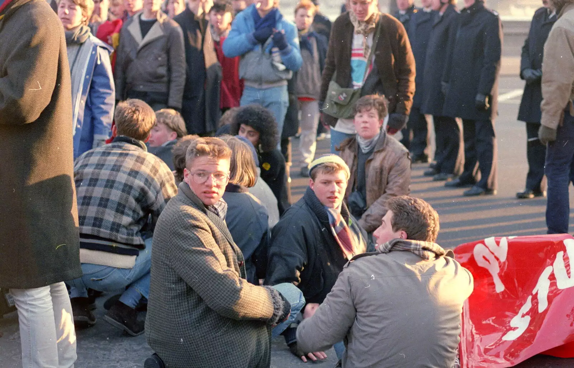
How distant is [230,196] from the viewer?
4113 millimetres

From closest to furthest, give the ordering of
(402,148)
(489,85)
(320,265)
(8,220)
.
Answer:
(8,220)
(320,265)
(402,148)
(489,85)

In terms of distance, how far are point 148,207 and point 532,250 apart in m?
2.18

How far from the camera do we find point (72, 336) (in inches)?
136

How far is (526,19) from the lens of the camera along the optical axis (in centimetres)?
2245

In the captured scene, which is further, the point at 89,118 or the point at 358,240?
the point at 89,118

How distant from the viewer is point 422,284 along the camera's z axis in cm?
286

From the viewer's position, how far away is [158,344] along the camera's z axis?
123 inches

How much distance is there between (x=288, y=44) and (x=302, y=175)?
1.85m

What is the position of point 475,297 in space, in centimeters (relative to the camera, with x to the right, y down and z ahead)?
(104, 63, 392)

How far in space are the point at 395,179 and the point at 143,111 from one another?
1.82 m

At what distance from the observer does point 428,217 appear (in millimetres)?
2980

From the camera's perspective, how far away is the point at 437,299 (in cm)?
287

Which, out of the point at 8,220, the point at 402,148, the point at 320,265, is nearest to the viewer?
the point at 8,220

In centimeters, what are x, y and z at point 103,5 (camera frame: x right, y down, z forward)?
(-176, -172, 683)

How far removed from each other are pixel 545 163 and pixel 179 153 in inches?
139

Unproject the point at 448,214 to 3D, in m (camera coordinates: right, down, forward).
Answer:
(1.56, 0.30, 6.83)

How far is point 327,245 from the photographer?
400cm

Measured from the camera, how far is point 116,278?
4.03 m

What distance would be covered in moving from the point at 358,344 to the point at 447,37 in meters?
6.26

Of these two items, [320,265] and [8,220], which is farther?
[320,265]

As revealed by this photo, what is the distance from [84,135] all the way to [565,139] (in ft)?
12.1
